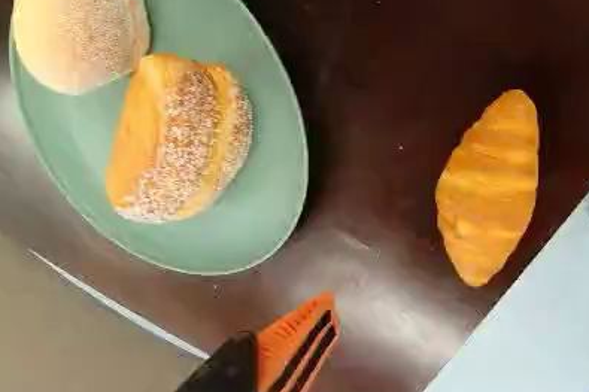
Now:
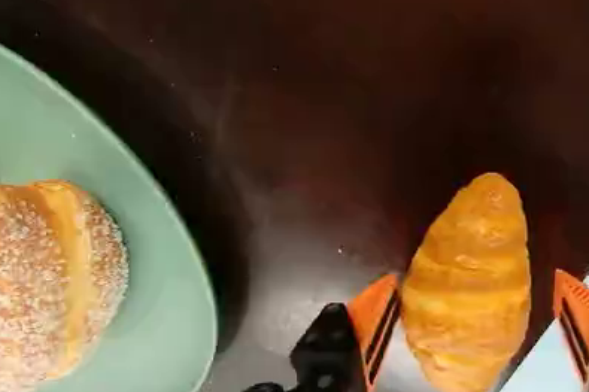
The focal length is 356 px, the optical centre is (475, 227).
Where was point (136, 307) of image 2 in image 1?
[248, 175]
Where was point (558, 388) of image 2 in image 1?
[568, 383]
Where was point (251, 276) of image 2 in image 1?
[333, 161]
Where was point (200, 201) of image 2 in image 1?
[309, 97]
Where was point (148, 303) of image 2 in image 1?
[258, 172]
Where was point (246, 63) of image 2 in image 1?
out of view
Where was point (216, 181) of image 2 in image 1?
[324, 82]
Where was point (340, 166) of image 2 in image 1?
[411, 79]
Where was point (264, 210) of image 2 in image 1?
[352, 109]
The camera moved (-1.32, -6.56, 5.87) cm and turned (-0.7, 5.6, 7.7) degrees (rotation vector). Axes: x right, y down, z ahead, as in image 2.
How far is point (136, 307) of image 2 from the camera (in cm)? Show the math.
In image 1: (248, 175)
Lens distortion: too large to triangulate
Estimated depth: about 20.5 cm
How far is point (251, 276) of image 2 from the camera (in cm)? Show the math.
In image 1: (333, 161)
Lens distortion: small
Without the rotation = (333, 161) rotated by (0.7, -5.6, -7.7) degrees = (282, 176)
Parallax in y = 176 - 276 = -100 px
Pixels from centre = 176 - 227 = -51 px
Depth = (focal length * move down - pixels from centre * move ahead) / parallax = (356 * (-6.56) - (-51) * 5.87) / (-100) = (-2335.36 - (-299.37)) / (-100) = -2035.99 / (-100) = 20.4 cm
